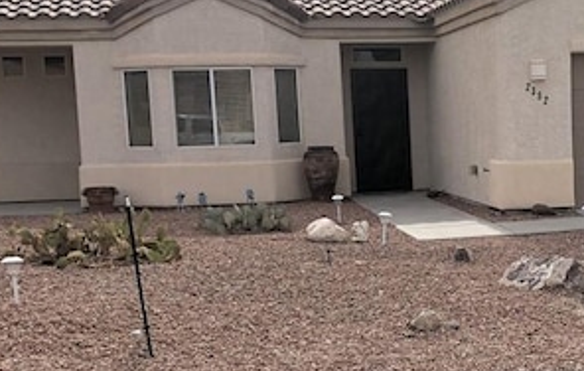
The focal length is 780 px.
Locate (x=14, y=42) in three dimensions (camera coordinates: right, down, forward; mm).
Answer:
(-4780, -2516, 14306)

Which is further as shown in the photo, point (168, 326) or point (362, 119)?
point (362, 119)

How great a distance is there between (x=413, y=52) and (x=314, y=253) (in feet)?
23.8

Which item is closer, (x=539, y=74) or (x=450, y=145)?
(x=539, y=74)

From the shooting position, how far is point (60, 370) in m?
5.51

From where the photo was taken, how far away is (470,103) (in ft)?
42.1

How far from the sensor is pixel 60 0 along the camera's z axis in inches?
578

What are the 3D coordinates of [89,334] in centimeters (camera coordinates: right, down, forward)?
(-152, 113, 630)

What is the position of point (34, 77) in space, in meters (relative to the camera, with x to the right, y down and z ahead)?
(-5.08, -2.17, 16.37)

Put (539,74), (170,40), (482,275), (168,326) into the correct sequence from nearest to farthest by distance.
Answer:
(168,326), (482,275), (539,74), (170,40)

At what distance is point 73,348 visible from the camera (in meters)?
5.97

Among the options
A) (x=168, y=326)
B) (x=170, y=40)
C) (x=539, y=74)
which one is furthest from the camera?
(x=170, y=40)

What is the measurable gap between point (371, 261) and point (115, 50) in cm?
747

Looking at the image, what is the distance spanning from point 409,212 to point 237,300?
6.15 m

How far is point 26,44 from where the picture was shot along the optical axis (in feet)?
47.3

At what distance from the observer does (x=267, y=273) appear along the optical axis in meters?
8.40

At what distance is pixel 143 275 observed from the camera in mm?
8451

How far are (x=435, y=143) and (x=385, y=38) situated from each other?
2.36 meters

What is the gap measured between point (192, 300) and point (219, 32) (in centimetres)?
769

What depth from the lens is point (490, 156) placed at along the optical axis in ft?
39.9

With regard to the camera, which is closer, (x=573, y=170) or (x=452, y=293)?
(x=452, y=293)

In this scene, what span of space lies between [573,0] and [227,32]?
6006mm

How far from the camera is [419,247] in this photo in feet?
31.8
